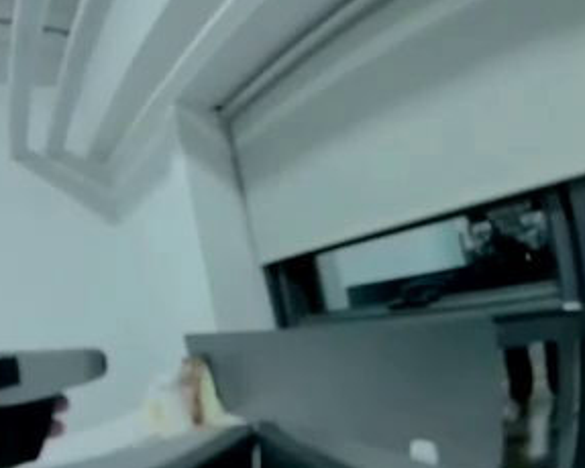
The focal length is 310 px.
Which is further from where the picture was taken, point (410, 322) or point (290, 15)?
point (290, 15)

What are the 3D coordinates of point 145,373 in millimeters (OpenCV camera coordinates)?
(-733, 694, 1331)

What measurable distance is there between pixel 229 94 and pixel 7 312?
4.268ft

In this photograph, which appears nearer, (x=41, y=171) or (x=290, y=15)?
(x=290, y=15)

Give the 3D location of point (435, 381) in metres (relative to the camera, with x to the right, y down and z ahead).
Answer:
(0.207, 0.202, 0.390)

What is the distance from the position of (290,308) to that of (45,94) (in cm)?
177.9

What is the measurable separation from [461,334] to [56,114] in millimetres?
1568

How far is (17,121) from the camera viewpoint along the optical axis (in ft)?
3.268

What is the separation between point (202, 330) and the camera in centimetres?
93.6

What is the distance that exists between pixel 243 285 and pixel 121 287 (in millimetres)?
812

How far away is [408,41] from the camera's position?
2.200 feet

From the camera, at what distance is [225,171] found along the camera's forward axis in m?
1.071

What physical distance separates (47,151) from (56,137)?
0.465ft

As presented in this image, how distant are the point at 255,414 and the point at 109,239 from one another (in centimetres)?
122.7

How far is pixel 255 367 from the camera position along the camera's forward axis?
0.637 m

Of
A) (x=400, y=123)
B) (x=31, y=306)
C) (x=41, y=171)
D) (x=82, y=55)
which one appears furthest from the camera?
(x=41, y=171)

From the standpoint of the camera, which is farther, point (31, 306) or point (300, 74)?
point (31, 306)

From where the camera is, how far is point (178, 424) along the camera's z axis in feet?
2.161

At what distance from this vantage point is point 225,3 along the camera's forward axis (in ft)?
2.693

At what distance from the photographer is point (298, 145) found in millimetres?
913

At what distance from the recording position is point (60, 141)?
4.145 feet

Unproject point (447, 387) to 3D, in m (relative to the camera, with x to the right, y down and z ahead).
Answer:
(0.221, 0.206, 0.378)

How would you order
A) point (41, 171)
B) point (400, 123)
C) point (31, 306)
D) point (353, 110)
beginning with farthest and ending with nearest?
point (41, 171)
point (31, 306)
point (353, 110)
point (400, 123)
